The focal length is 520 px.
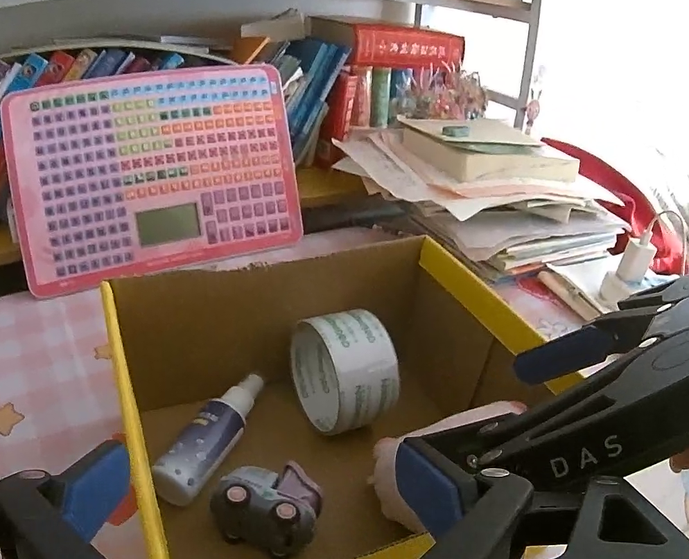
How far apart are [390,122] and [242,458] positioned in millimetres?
567

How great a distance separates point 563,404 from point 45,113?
0.52m

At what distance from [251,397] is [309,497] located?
9.7 cm

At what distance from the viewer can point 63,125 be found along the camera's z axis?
1.490 feet

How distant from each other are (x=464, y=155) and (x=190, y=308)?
0.39 m

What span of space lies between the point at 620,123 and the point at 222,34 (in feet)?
4.35

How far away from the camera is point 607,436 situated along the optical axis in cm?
12.0

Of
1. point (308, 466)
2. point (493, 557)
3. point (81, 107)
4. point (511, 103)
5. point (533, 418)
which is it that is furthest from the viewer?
point (511, 103)

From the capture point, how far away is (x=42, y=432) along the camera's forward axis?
32.2 centimetres

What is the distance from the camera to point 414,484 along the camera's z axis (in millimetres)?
118

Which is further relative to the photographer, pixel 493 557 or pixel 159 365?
pixel 159 365

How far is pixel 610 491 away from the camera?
8.4 centimetres

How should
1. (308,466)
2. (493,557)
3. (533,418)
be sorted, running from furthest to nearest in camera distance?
(308,466)
(533,418)
(493,557)

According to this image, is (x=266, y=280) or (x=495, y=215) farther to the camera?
(x=495, y=215)

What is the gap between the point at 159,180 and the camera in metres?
0.52

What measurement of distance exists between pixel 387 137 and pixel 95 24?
434mm

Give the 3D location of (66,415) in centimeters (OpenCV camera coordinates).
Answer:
(-20.8, 10.2, 34.0)

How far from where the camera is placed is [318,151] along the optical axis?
72.5cm

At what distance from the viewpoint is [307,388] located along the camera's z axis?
1.203ft

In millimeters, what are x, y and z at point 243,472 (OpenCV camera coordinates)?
(-56, 110, 276)

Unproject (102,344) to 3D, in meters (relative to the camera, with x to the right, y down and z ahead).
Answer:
(-0.212, 0.056, 0.418)

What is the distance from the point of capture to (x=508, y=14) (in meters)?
0.72

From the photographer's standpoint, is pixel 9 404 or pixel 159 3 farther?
pixel 159 3
